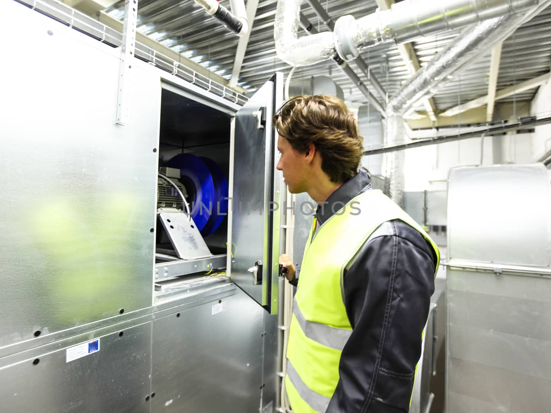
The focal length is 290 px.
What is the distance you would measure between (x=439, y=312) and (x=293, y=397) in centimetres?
328

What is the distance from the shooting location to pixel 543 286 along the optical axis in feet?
5.30

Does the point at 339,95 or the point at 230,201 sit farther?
the point at 339,95

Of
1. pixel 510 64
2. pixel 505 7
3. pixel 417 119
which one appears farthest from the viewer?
pixel 417 119

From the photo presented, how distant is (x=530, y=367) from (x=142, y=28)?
3202 millimetres

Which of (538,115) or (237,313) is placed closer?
(237,313)

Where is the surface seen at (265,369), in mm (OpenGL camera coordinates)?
(-53, -816, -1444)

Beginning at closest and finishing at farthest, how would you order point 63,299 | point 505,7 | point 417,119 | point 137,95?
point 63,299 < point 137,95 < point 505,7 < point 417,119

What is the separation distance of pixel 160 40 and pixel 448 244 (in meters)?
2.49

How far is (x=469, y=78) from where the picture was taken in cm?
317

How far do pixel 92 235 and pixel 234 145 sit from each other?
76 cm

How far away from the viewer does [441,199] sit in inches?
135

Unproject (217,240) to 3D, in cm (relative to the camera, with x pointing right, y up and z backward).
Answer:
(-35, -21, -176)

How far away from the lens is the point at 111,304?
817 millimetres

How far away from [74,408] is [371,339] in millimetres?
788

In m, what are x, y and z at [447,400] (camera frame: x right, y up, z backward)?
(1.07, -1.20, -1.81)

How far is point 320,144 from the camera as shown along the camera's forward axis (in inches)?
29.0

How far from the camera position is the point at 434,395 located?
2168 mm

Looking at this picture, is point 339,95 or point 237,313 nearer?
point 237,313

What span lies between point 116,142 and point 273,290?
0.67 meters

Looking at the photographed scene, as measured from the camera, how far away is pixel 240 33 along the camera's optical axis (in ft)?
4.25

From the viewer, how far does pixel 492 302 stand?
1727 mm

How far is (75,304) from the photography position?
0.73m
